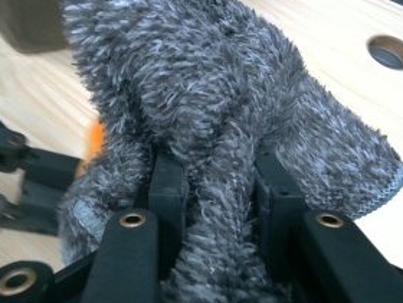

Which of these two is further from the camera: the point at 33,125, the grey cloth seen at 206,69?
point at 33,125
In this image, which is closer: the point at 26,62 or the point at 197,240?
point at 197,240
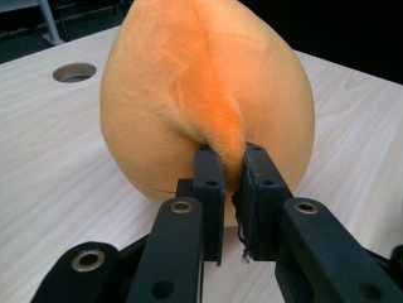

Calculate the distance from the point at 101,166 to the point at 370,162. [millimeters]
231
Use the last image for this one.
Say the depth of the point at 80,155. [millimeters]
228
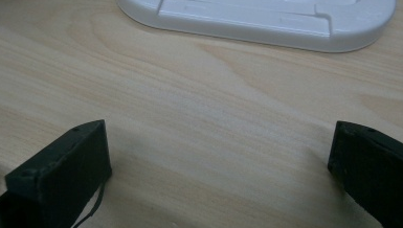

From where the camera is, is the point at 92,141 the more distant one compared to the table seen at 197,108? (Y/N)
N
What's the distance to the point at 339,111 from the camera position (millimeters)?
110
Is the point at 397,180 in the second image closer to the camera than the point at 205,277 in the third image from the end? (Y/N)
N
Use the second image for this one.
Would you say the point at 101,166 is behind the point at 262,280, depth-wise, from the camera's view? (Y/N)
Y
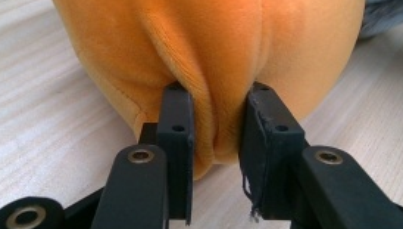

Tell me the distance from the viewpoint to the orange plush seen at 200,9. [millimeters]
81
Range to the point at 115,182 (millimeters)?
62
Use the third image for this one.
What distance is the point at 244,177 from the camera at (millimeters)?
95
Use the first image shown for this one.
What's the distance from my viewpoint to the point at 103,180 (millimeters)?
89
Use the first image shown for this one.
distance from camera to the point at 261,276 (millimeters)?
79
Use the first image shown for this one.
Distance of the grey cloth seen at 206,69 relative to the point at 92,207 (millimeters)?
50
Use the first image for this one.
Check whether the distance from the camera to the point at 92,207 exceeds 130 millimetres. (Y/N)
N
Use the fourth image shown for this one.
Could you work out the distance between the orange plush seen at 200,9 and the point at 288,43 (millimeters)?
31
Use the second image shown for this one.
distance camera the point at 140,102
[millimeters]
101
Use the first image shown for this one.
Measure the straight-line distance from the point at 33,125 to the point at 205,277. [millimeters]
228
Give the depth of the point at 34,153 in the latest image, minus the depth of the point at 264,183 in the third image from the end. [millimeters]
54
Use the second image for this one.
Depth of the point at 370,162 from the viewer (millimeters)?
239
